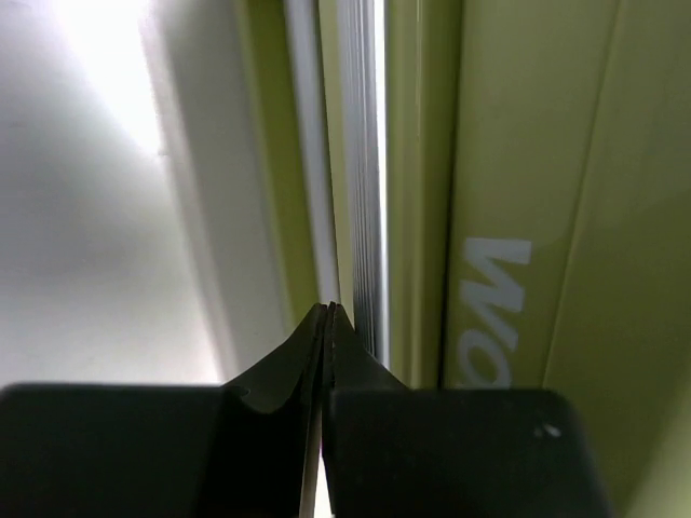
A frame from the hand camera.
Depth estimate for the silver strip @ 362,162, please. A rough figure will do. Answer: I'd say 11 cm.
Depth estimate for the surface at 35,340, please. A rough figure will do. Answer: I'd say 20 cm.
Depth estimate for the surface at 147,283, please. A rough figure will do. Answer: I'd say 21 cm.
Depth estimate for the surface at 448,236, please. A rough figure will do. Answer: I'd say 10 cm.
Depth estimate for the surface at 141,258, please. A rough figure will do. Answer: I'd say 21 cm.
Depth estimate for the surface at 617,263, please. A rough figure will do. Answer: I'd say 6 cm.
